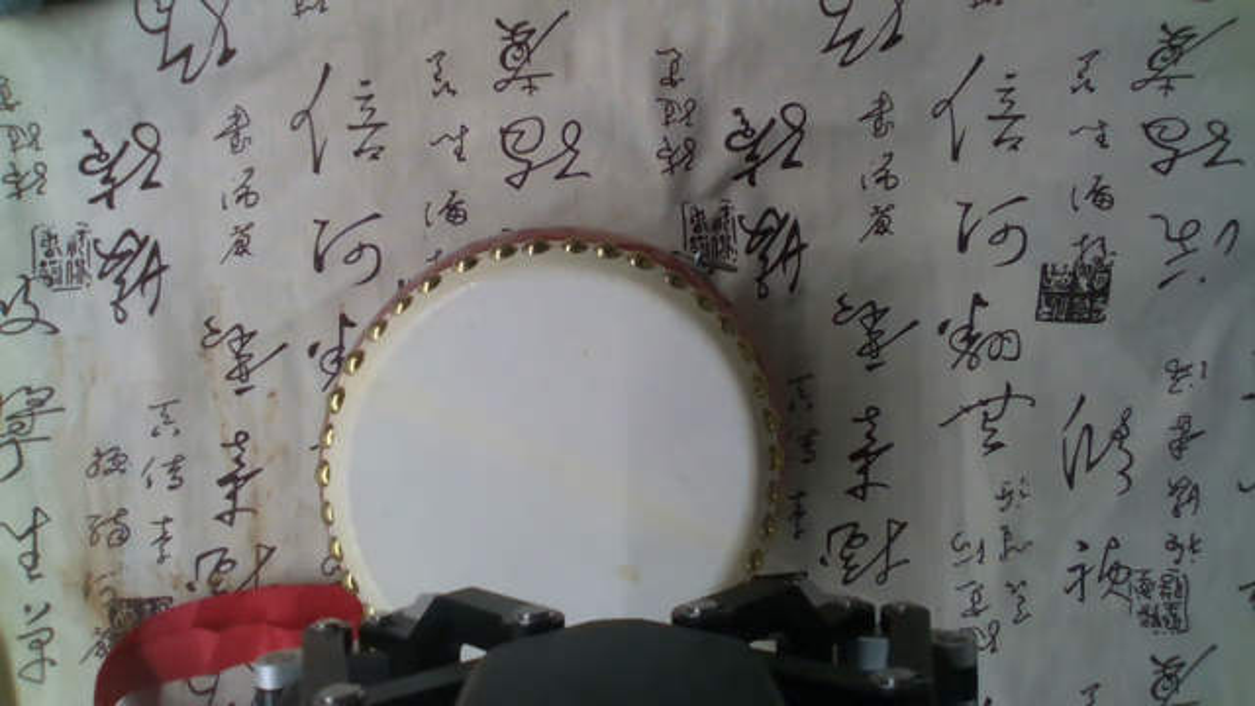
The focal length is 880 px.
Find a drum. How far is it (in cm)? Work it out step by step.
Position in the image: (552, 457)
Endpoints: (327, 414), (779, 436)
Size in pixels = sqrt((779 - 327)**2 + (436 - 414)**2) = 453 px
True size ~ 15.5 cm
Distance from the camera = focal length * true size / size in pixels = 880 * 15.5 / 453 = 30.1 cm
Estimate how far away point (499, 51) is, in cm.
39.8
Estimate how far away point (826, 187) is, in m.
0.406
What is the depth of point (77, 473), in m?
0.404
